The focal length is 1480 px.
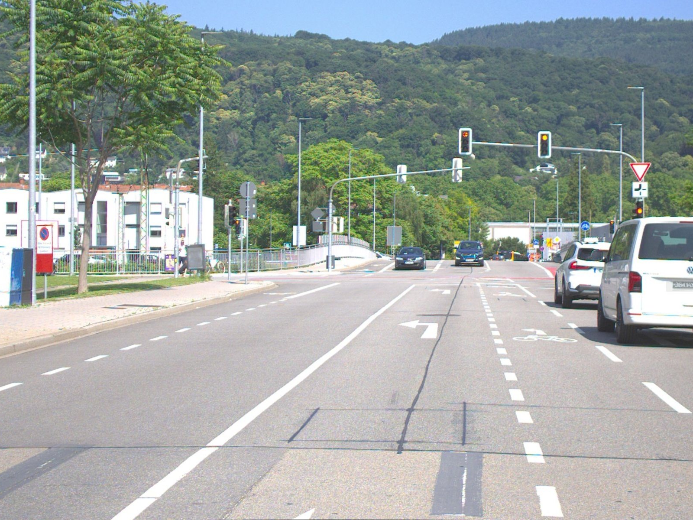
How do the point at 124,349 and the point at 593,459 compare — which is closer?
the point at 593,459

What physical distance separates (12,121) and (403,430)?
28.2m

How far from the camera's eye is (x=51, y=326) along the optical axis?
2412 cm

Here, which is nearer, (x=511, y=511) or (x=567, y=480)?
(x=511, y=511)

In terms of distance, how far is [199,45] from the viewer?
39344 mm

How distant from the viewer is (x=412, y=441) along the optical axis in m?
11.5

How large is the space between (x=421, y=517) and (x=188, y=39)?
31.3m

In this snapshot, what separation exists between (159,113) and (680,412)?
27494 millimetres

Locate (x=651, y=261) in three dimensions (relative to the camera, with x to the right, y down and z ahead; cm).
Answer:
(447, 3, 2183)

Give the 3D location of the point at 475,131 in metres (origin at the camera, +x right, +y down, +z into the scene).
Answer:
(5.14, -5.09, 59.02)

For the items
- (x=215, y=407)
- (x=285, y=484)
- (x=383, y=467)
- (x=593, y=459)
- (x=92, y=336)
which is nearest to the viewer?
(x=285, y=484)

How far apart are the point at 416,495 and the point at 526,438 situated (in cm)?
281

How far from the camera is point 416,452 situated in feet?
34.7

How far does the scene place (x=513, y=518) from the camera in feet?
27.0

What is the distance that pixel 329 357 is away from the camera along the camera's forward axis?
62.9 ft

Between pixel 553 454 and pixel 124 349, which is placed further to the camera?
pixel 124 349

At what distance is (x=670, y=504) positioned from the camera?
28.8 feet

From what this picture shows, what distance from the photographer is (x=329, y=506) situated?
27.9ft

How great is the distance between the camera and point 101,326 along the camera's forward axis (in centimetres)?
2485

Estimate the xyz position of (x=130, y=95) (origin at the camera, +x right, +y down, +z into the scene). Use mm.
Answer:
(-5661, -4288, 38882)

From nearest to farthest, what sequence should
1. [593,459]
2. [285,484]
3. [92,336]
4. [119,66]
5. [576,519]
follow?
1. [576,519]
2. [285,484]
3. [593,459]
4. [92,336]
5. [119,66]

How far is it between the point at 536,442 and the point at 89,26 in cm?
2923

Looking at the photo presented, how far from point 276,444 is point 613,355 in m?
10.2
